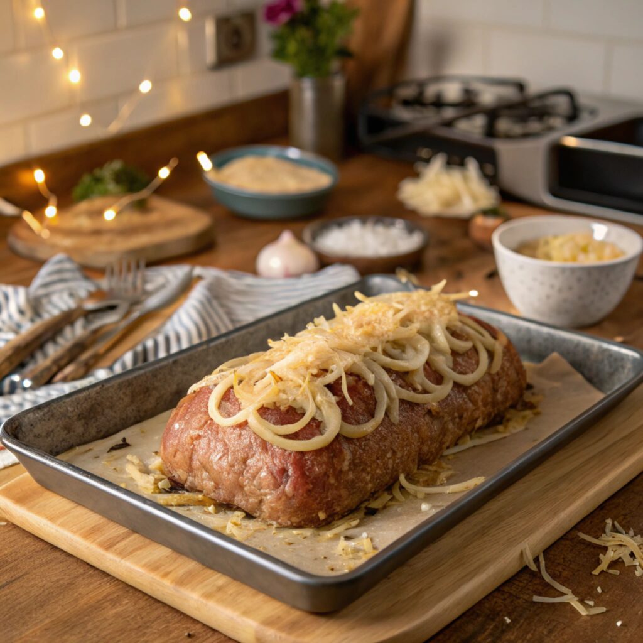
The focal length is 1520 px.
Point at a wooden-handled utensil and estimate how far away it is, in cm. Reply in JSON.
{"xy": [122, 328], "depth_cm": 118.3}
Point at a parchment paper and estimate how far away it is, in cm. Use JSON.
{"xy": [386, 518], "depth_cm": 93.7}
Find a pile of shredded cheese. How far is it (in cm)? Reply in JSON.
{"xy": [354, 353], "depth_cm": 97.2}
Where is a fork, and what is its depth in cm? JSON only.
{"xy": [116, 294], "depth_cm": 124.3}
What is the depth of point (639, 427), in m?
1.04
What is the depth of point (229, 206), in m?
1.48
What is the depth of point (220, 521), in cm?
93.2
